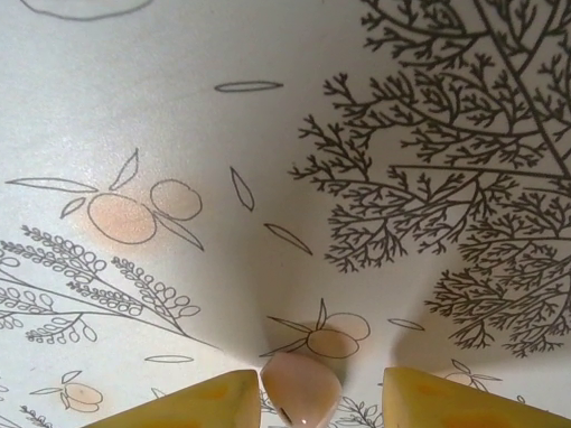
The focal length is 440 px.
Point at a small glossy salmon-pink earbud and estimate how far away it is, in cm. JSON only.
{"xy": [303, 390], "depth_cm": 9.0}
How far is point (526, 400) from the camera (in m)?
0.101
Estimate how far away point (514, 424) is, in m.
0.066
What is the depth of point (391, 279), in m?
0.080
